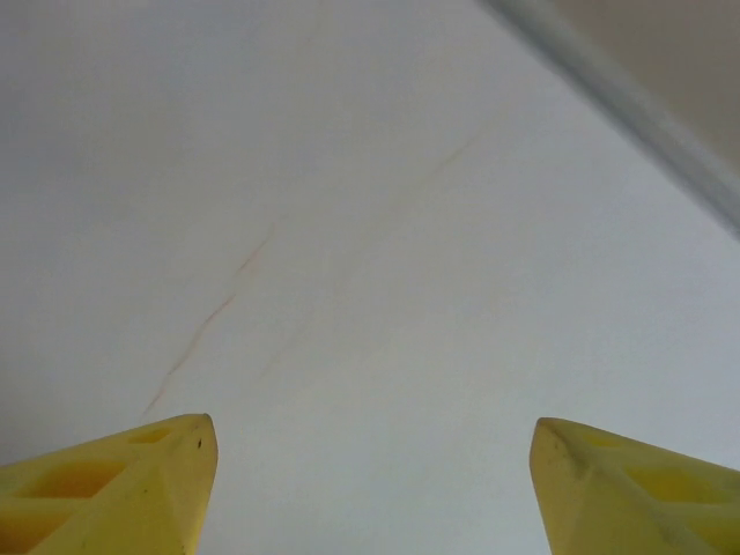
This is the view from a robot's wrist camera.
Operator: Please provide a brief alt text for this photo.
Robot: Yellow gripper fingers over a pale, veined surface
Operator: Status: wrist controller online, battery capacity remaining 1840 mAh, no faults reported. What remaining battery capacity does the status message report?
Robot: The status message reports a remaining battery capacity of 1840 mAh.
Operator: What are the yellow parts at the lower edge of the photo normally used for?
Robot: Gripping and holding objects
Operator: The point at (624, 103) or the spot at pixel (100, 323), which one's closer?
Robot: The spot at pixel (100, 323)
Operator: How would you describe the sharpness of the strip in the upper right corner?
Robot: Blurry and out of focus
